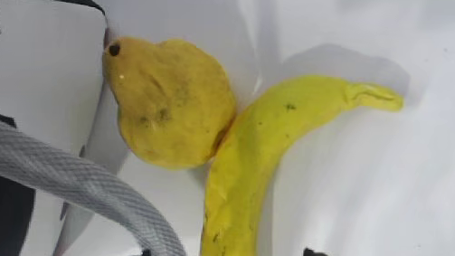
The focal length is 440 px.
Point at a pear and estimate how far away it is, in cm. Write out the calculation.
Position in the image: (173, 102)
Endpoints: (159, 43), (191, 166)
Span in the image = √((191 − 159)² + (166 − 43)²) = 127 px
Real span ≈ 6.8 cm
Distance = focal length × real span ÷ span in the image = 440 × 6.8 ÷ 127 = 23.6 cm
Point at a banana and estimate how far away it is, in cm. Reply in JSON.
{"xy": [239, 244], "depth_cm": 24.1}
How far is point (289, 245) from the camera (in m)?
0.268
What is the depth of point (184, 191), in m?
0.295
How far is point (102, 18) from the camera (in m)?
0.297
